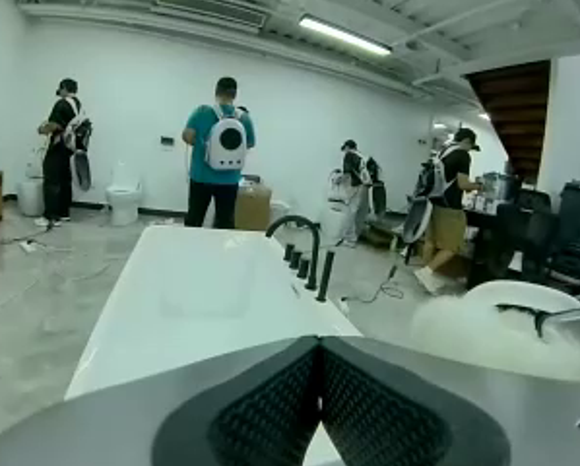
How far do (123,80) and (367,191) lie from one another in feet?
11.022

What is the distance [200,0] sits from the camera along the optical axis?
2.567 m

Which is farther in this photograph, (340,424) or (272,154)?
(272,154)

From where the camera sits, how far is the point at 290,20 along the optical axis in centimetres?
307.5

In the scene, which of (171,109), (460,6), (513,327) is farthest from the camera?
(171,109)

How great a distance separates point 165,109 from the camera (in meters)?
3.375

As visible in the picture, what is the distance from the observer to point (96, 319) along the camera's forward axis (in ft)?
4.961

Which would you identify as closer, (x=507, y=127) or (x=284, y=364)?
(x=284, y=364)

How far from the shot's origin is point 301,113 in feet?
12.964

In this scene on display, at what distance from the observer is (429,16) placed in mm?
2398

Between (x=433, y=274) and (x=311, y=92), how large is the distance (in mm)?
2955

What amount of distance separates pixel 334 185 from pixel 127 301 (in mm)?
3717

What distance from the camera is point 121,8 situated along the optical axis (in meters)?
2.566

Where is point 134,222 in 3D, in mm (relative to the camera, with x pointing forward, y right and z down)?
(3321, -1849, -99)

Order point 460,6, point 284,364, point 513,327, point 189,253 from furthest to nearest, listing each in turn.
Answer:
point 460,6 → point 189,253 → point 513,327 → point 284,364

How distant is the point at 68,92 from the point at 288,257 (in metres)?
2.889

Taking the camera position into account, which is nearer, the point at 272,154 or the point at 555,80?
the point at 555,80

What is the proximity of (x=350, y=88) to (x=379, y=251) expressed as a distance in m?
2.494

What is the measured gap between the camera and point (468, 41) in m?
2.702

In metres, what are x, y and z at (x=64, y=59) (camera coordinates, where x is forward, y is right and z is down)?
(2.751, -2.794, -2.014)

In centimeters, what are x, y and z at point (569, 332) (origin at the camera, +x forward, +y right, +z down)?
(16.3, 20.6, 8.2)

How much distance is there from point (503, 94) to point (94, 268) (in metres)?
5.171

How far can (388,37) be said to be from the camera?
290.1 cm
